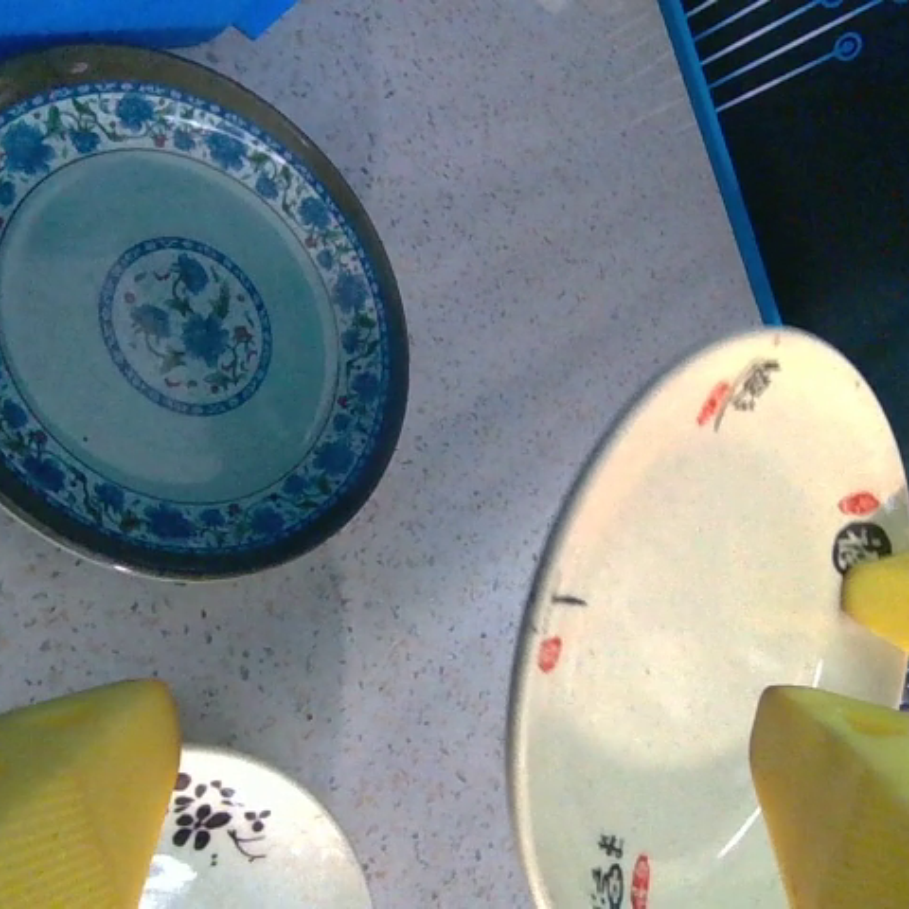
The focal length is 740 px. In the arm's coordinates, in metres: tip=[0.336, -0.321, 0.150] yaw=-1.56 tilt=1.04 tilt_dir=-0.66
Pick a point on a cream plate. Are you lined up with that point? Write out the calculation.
Cream plate: at (711, 531)
Going straight down, the gripper lands at: (73, 686)
Offset right in the image ≈ 0.100 m
Offset up in the image ≈ 0.038 m
Image right, in the arm's axes = (cos(yaw), sin(yaw)) = (cos(-1.56), sin(-1.56)) = (0.011, -1.000)
Image up, in the arm's axes = (-sin(yaw), cos(yaw)) = (1.000, 0.011)
Move = offset right · image right + offset up · image up = 0.100 · (0.011, -1.000) + 0.038 · (1.000, 0.011) = (0.039, -0.100) m
New position = tip + move = (0.336, -0.321) + (0.039, -0.100) = (0.375, -0.421) m
Distance to move = √(0.039² + (-0.100)²) = 0.107 m
Lined up (within 0.02 m)? 0.107 ≥ 0.02, so no
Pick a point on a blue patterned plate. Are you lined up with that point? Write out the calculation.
Blue patterned plate: at (142, 303)
Going straight down, the gripper lands at: (73, 686)
Offset right in the image ≈ 0.002 m
Offset up in the image ≈ 0.104 m
Image right, in the arm's axes = (cos(yaw), sin(yaw)) = (cos(-1.56), sin(-1.56)) = (0.011, -1.000)
Image up, in the arm's axes = (-sin(yaw), cos(yaw)) = (1.000, 0.011)
Move = offset right · image right + offset up · image up = 0.002 · (0.011, -1.000) + 0.104 · (1.000, 0.011) = (0.104, -0.001) m
New position = tip + move = (0.336, -0.321) + (0.104, -0.001) = (0.440, -0.322) m
Distance to move = √(0.104² + (-0.001)²) = 0.104 m
Lined up (within 0.02 m)? 0.104 ≥ 0.02, so no
